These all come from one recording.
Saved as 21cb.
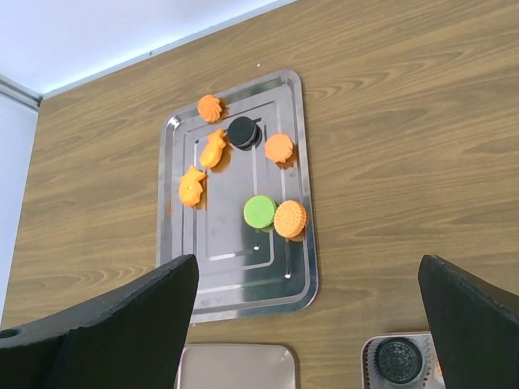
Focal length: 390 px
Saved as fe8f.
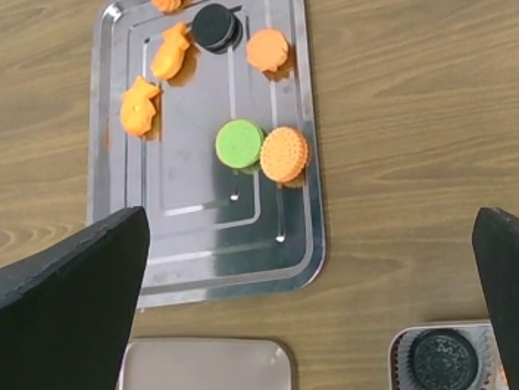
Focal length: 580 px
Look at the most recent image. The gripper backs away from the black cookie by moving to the left.
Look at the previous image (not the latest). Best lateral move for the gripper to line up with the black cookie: right.
